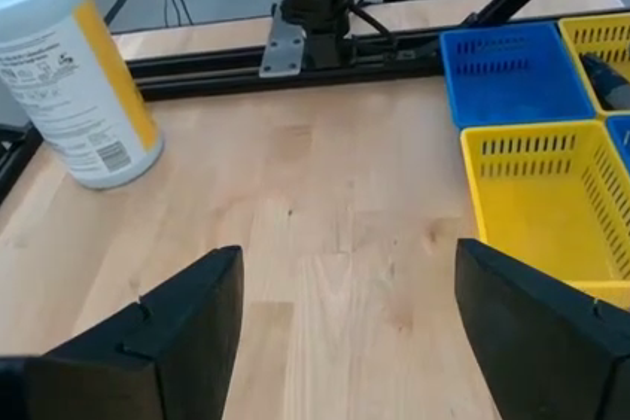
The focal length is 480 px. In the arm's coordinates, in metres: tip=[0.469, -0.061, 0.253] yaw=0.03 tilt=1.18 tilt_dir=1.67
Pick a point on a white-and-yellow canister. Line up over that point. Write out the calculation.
White-and-yellow canister: at (24, 8)
Spot straight below the gripper: below the image
Offset right in the image ≈ -0.238 m
Offset up in the image ≈ 0.295 m
Image right, in the arm's axes = (cos(yaw), sin(yaw)) = (cos(0.03), sin(0.03)) = (1.000, 0.030)
Image up, in the arm's axes = (-sin(yaw), cos(yaw)) = (-0.030, 1.000)
Move = offset right · image right + offset up · image up = -0.238 · (1.000, 0.030) + 0.295 · (-0.030, 1.000) = (-0.247, 0.288) m
Goal = tip + move = (0.469, -0.061) + (-0.247, 0.288) = (0.222, 0.227) m
Distance to move = √((-0.247)² + 0.288²) = 0.379 m
Lined up before the move (within 0.02 m)? 0.379 ≥ 0.02, so no
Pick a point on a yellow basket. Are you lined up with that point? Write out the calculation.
Yellow basket: at (560, 212)
Spot straight below the gripper: below the image
Offset right in the image ≈ 0.169 m
Offset up in the image ≈ 0.203 m
Image right, in the arm's axes = (cos(yaw), sin(yaw)) = (cos(0.03), sin(0.03)) = (1.000, 0.030)
Image up, in the arm's axes = (-sin(yaw), cos(yaw)) = (-0.030, 1.000)
Move = offset right · image right + offset up · image up = 0.169 · (1.000, 0.030) + 0.203 · (-0.030, 1.000) = (0.163, 0.208) m
Goal = tip + move = (0.469, -0.061) + (0.163, 0.208) = (0.632, 0.147) m
Distance to move = √(0.163² + 0.208²) = 0.264 m
Lined up (within 0.02 m)? 0.264 ≥ 0.02, so no
